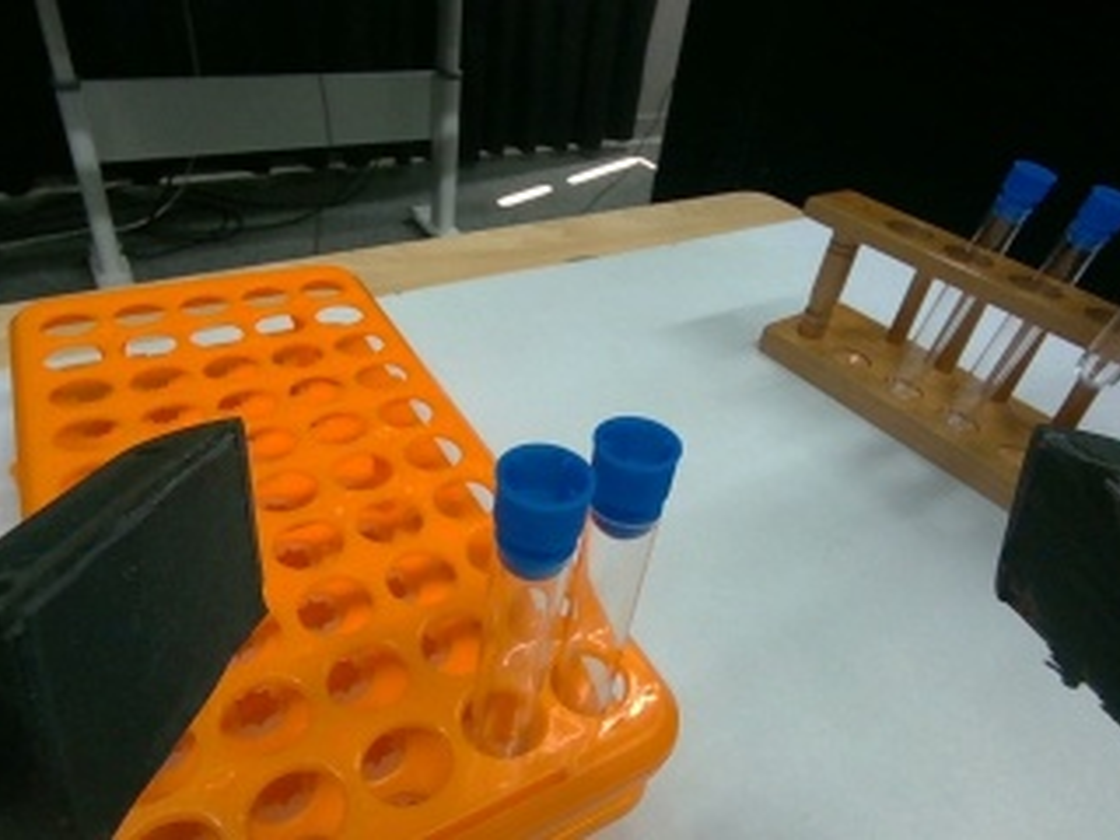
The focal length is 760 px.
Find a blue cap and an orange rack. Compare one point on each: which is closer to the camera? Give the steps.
Blue cap: pixel (544, 474), depth: about 12.7 cm
Orange rack: pixel (327, 750), depth: about 15.6 cm
Comparison: 12.7 < 15.6
Answer: blue cap
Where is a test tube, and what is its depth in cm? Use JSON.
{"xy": [635, 446], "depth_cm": 14.3}
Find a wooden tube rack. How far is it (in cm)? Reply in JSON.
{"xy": [831, 344], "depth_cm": 39.4}
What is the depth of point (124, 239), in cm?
171.3
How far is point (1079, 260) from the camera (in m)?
0.30
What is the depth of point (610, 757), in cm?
16.4
